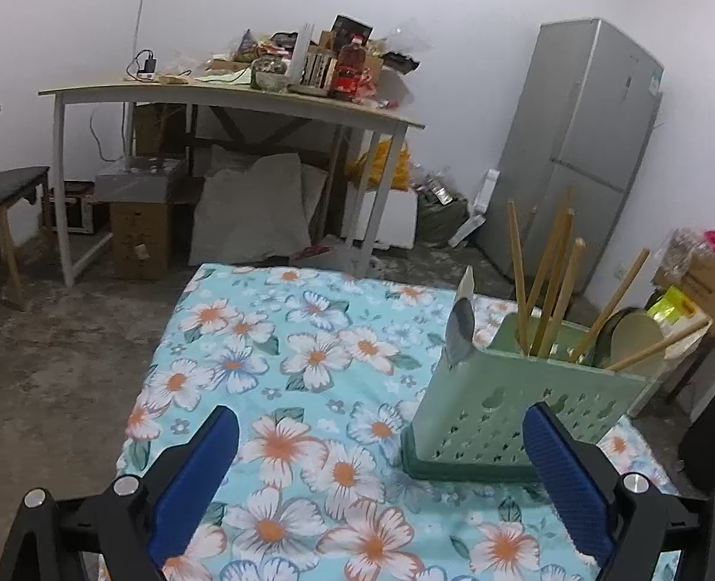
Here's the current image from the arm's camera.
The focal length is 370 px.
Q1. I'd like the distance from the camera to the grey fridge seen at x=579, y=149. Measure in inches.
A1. about 63.2in

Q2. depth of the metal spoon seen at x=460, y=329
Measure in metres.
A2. about 0.228m

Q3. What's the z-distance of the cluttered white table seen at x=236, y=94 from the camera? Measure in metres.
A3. about 0.840m

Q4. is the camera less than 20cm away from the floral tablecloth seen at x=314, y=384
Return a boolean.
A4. false

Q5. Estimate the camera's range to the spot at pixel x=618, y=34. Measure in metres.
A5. about 1.233m

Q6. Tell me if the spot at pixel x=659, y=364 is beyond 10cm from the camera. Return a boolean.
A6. true

